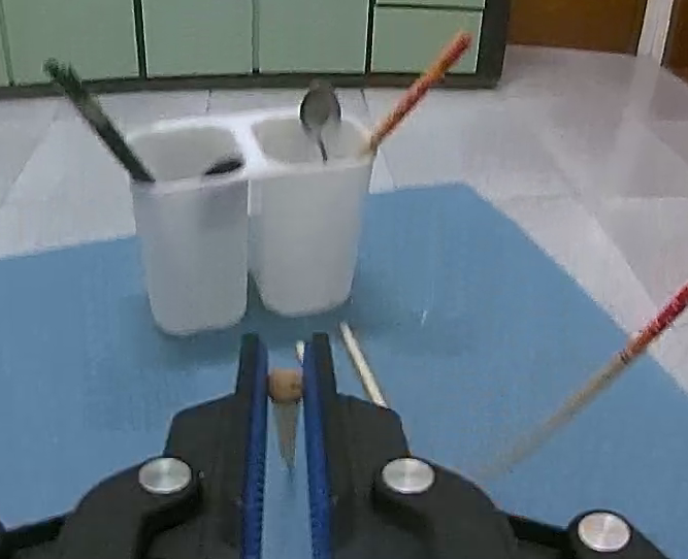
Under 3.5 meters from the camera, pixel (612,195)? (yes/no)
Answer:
Yes
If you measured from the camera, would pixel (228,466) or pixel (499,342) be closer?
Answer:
Pixel (228,466)
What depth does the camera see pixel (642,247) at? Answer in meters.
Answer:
1.43 meters
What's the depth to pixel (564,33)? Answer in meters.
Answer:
2.56 meters
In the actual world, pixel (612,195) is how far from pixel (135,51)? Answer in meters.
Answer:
1.50 meters
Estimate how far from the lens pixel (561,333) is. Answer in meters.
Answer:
0.44 meters
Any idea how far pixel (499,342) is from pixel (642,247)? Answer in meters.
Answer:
1.18 meters
